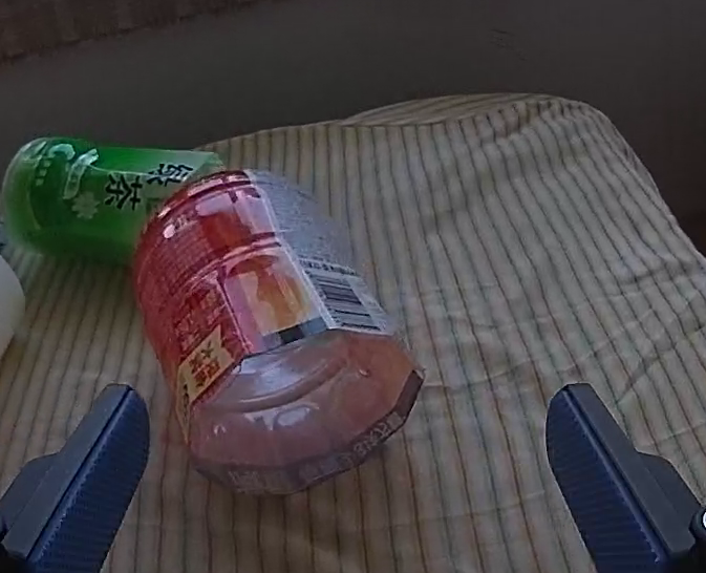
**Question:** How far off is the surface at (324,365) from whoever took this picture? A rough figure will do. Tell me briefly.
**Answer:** Around 0.20 m.

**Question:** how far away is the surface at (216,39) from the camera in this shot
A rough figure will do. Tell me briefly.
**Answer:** Estimated at 0.47 m.

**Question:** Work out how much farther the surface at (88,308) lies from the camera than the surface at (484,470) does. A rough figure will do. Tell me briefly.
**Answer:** About 0.09 m.

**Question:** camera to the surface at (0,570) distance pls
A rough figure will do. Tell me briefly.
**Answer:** Somewhere near 0.07 m.

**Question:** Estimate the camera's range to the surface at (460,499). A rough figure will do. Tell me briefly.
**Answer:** I'd estimate 0.21 m.

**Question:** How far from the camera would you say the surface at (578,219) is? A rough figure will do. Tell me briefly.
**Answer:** The camera is 0.32 m from the surface at (578,219).

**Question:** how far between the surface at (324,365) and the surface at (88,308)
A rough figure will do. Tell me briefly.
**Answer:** Just about 0.16 m.

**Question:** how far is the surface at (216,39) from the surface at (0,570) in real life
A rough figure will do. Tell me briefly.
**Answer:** Estimated: 0.47 m.

